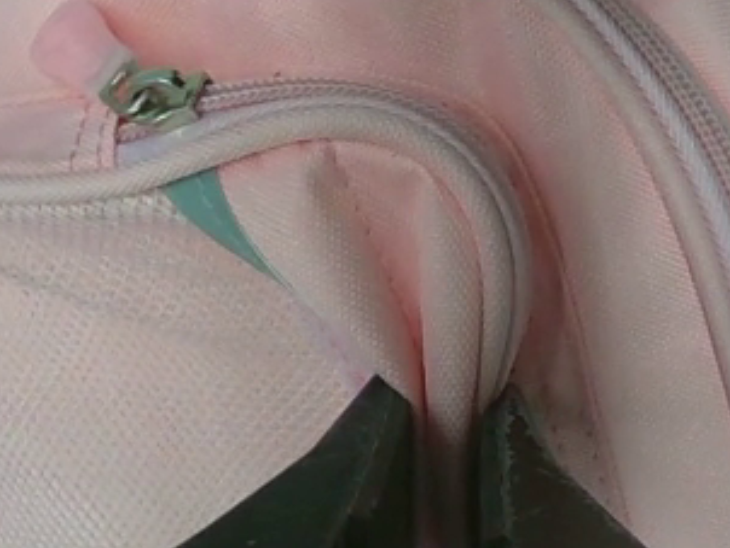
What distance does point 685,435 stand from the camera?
0.460 feet

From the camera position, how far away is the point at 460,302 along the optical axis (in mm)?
127

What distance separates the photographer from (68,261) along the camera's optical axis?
0.143 m

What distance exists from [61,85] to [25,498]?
0.065 meters

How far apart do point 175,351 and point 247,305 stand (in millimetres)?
13

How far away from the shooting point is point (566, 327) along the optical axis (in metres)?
0.141

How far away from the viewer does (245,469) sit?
0.147 m

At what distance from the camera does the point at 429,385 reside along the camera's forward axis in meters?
0.129

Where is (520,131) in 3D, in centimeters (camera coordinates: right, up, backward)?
(2.3, 2.1, -13.8)

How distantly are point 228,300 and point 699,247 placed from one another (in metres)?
0.069

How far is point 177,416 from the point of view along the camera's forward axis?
0.147 meters

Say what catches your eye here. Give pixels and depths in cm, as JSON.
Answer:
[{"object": "metal puller", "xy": [153, 92], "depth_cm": 14.0}]

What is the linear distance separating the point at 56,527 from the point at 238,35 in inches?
3.25

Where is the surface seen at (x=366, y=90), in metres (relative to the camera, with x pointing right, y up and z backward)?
(0.000, 0.026, -0.134)

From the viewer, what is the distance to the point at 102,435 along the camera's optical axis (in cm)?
15.1
